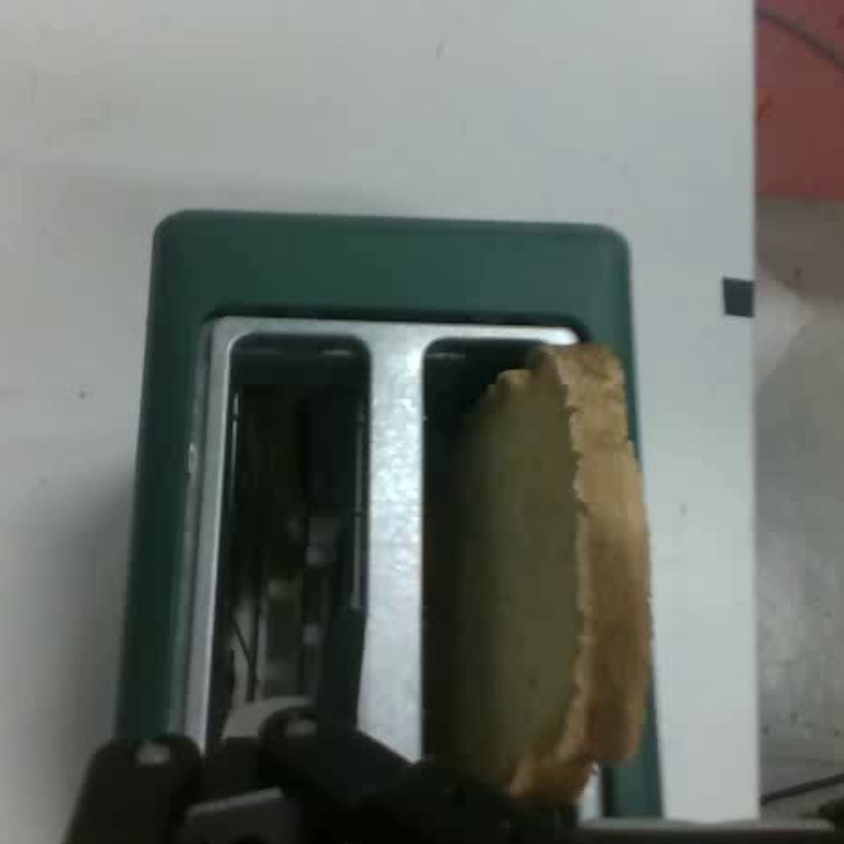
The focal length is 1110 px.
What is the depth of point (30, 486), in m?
0.43
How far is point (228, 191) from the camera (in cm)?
48.7
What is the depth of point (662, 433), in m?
0.46
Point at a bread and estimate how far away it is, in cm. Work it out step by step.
Pixel: (545, 626)
Edges: (543, 348), (543, 798)
Apparent size = 798 - 348 = 450 px
True size ≈ 9.9 cm
Depth = focal length × true size / apparent size = 1110 × 9.9 / 450 = 24.4 cm
